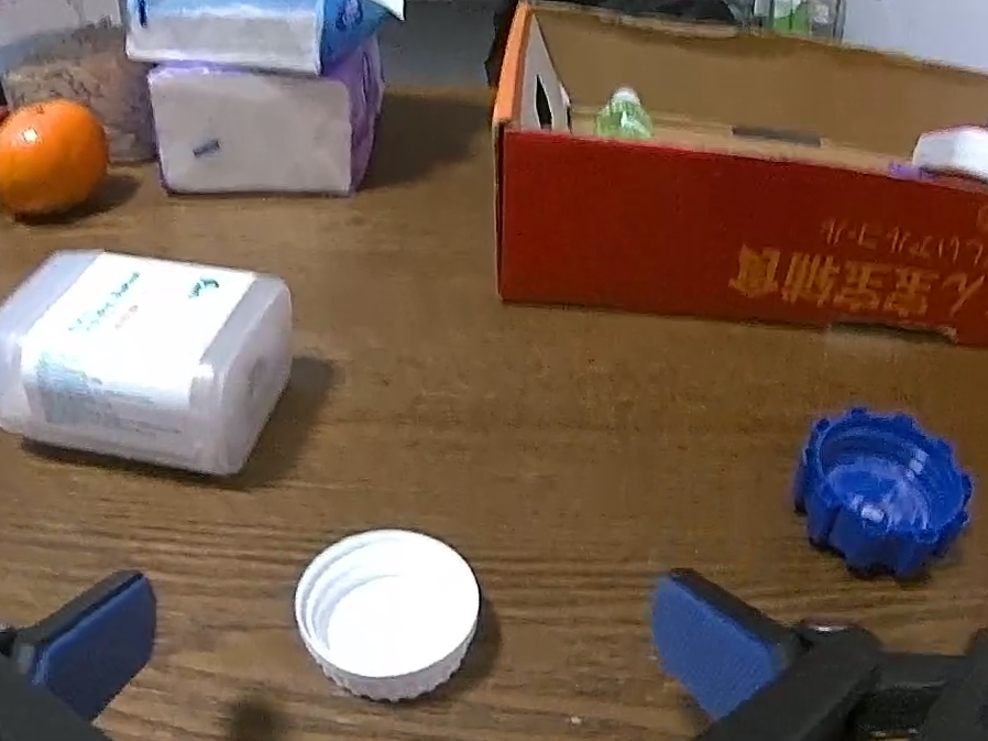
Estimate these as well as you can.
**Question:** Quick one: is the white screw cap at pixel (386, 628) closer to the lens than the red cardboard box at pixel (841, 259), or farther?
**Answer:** closer

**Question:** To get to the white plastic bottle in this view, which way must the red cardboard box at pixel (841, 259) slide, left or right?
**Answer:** left

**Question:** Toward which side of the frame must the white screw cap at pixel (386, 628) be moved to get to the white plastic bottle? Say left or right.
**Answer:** left

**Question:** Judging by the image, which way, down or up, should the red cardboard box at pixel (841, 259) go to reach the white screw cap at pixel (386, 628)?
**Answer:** down

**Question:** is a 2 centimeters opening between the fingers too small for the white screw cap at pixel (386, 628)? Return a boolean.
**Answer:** true

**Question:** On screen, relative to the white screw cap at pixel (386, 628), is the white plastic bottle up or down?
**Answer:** up

